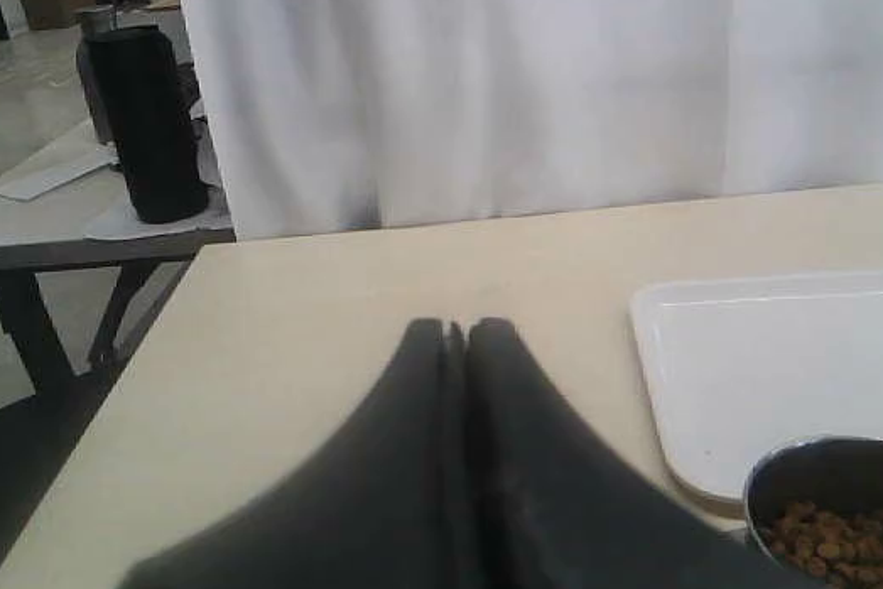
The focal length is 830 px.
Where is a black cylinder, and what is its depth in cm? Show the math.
Position in the image: (149, 124)
Edge pixels: (119, 28), (176, 220)
Apparent size = √((176 − 119)² + (220 − 28)²) = 200 px
Actual size ≈ 20.2 cm
Distance from the camera = focal length × actual size ÷ apparent size = 830 × 20.2 ÷ 200 = 83.8 cm
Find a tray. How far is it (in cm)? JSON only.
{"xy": [828, 362], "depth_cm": 51.7}
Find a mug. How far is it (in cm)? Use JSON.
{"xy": [878, 476], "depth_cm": 35.2}
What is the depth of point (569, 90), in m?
0.712
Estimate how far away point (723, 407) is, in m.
0.486
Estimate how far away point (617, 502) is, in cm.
7.1
